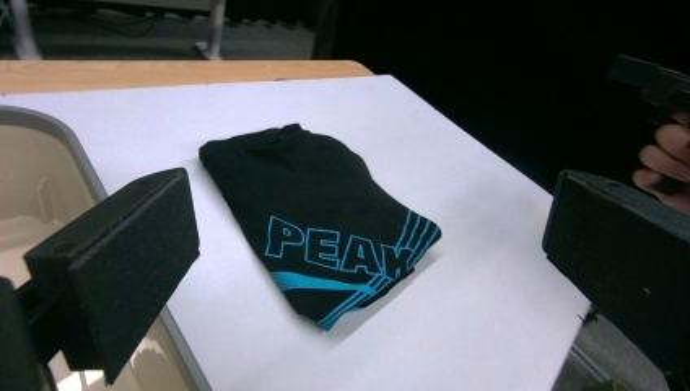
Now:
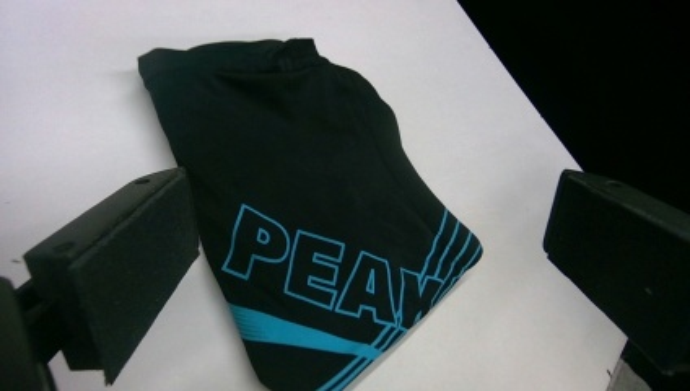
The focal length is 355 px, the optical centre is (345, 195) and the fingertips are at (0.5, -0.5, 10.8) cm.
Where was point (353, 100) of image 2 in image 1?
[331, 152]
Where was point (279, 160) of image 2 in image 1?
[289, 191]
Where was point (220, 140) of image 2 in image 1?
[252, 184]
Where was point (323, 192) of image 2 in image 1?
[320, 206]
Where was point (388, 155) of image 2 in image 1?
[361, 182]
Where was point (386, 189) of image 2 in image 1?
[363, 201]
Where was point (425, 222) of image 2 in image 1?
[395, 218]
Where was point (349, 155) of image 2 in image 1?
[334, 185]
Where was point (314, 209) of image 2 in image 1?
[316, 216]
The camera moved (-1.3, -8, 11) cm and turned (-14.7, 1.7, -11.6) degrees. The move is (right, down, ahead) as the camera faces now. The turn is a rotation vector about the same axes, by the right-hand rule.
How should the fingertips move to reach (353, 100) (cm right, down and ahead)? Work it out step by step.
Match in image 1: (331, 152)
Lens distortion: small
Without the rotation = (331, 152) rotated by (14.7, -1.7, 11.6) degrees = (338, 52)
Disparity in y = 52 - 100 = -48 px
Pixels from centre = 52 - 195 = -143 px
Depth = (focal length * move down - pixels from centre * move ahead) / disparity = (355 * (-8) - (-143) * 11) / (-48) = (-2840 - (-1573)) / (-48) = -1267 / (-48) = 26.4 cm
Right of the camera = (x - centre x) * depth / focal length = (353 - 345) * 26.4 / 355 = 0.6 cm
Down from the camera = (y - centre y) * depth / focal length = (100 - 195) * 26.4 / 355 = -7.1 cm
From the fingertips = (right, down, depth) - fingertips = (0.6, -7.1, 26.4) - (0.5, -0.5, 10.8) = (0.1, -6.6, 15.6) cm
Would closing now pinch that exact spot? no
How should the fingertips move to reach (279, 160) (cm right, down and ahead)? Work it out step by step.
Match in image 1: (289, 191)
Lens distortion: small
Without the rotation = (289, 191) rotated by (14.7, -1.7, 11.6) degrees = (287, 85)
Disparity in y = 85 - 160 = -75 px
Pixels from centre = 85 - 195 = -110 px
Depth = (focal length * move down - pixels from centre * move ahead) / disparity = (355 * (-8) - (-110) * 11) / (-75) = (-2840 - (-1210)) / (-75) = -1630 / (-75) = 21.7 cm
Right of the camera = (x - centre x) * depth / focal length = (279 - 345) * 21.7 / 355 = -4.0 cm
Down from the camera = (y - centre y) * depth / focal length = (160 - 195) * 21.7 / 355 = -2.1 cm
From the fingertips = (right, down, depth) - fingertips = (-4.0, -2.1, 21.7) - (0.5, -0.5, 10.8) = (-4.5, -1.6, 10.9) cm
Would closing now pinch that exact spot? no
